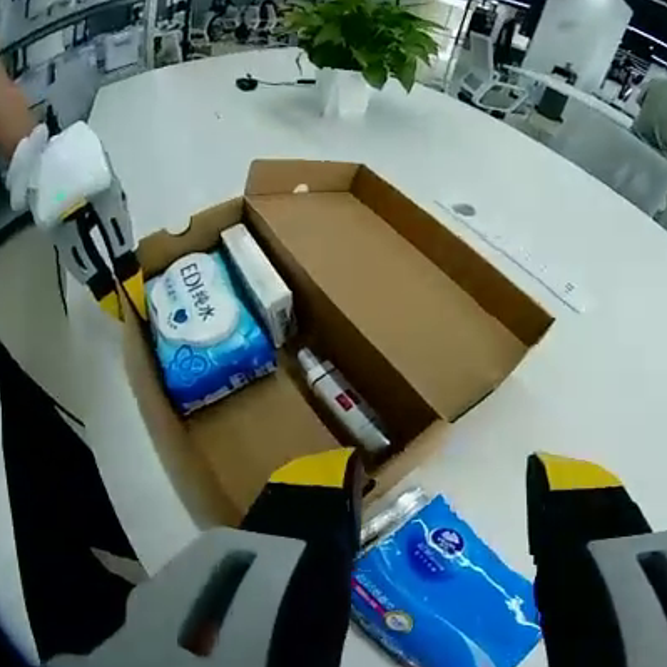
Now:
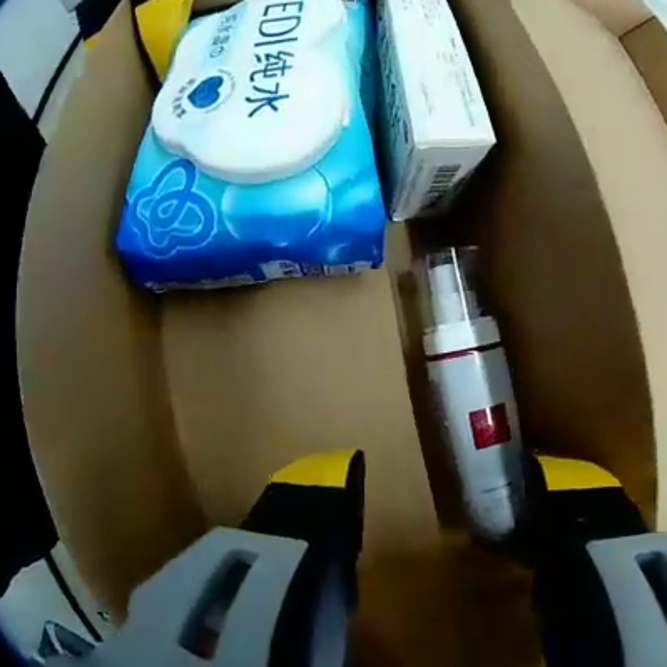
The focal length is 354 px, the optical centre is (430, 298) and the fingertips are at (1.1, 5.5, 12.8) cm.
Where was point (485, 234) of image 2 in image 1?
[312, 329]
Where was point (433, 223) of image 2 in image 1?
[291, 341]
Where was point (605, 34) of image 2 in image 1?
[338, 196]
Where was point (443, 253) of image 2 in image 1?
[299, 347]
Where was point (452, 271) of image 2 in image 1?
[305, 350]
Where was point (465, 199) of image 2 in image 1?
[299, 323]
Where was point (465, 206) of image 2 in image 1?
[300, 326]
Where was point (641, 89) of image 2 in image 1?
[362, 213]
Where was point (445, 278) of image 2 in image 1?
[303, 354]
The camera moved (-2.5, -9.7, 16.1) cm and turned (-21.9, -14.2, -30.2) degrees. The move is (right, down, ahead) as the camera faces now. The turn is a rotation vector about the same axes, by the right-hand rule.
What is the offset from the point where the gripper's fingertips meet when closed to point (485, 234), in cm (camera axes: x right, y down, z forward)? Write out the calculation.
In image 1: (312, 329)
Lens distortion: small
Corrected for the turn = (312, 329) rotated by (21.9, 14.2, 30.2) degrees = (433, 155)
Disparity in y = 155 - 234 = -79 px
Pixels from centre = 155 - 298 = -143 px
Depth = (focal length * move down - pixels from centre * move ahead) / disparity = (354 * (-9.7) - (-143) * 16.1) / (-79) = (-3433.8 - (-2302.3)) / (-79) = -1131.5 / (-79) = 14.3 cm
Right of the camera = (x - centre x) * depth / focal length = (485 - 430) * 14.3 / 354 = 2.2 cm
Down from the camera = (y - centre y) * depth / focal length = (234 - 298) * 14.3 / 354 = -2.6 cm
From the fingertips = (right, down, depth) - fingertips = (2.2, -2.6, 14.3) - (1.1, 5.5, 12.8) = (1.1, -8.1, 1.5) cm
If I closed now, would that point be between the fingertips? no
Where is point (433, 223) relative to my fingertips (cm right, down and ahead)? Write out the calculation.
In image 1: (291, 341)
Lens distortion: small
Corrected for the turn = (291, 341) rotated by (21.9, 14.2, 30.2) degrees = (410, 156)
Disparity in y = 156 - 223 = -67 px
Pixels from centre = 156 - 298 = -142 px
Depth = (focal length * move down - pixels from centre * move ahead) / disparity = (354 * (-9.7) - (-142) * 16.1) / (-67) = (-3433.8 - (-2286.2)) / (-67) = -1147.6 / (-67) = 17.1 cm
Right of the camera = (x - centre x) * depth / focal length = (433 - 430) * 17.1 / 354 = 0.1 cm
Down from the camera = (y - centre y) * depth / focal length = (223 - 298) * 17.1 / 354 = -3.6 cm
From the fingertips = (right, down, depth) - fingertips = (0.1, -3.6, 17.1) - (1.1, 5.5, 12.8) = (-1.0, -9.1, 4.3) cm
If I closed now, would that point be between the fingertips? no
